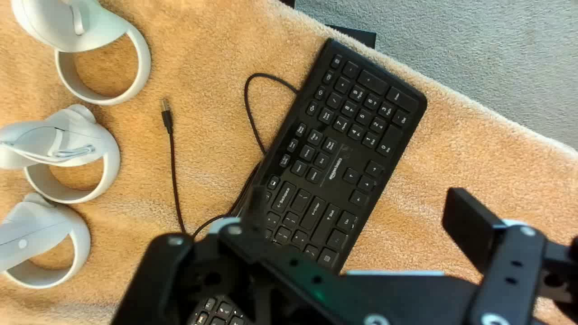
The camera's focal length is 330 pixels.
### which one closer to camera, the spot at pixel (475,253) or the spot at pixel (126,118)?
the spot at pixel (475,253)

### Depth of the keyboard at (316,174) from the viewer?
0.372 m

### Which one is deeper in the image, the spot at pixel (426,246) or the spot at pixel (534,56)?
the spot at pixel (534,56)

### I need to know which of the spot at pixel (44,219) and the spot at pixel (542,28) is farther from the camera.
the spot at pixel (542,28)

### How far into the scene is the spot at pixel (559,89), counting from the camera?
1.209 m

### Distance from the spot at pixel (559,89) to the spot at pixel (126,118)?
1.451 m

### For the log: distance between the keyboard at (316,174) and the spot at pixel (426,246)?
0.167 m

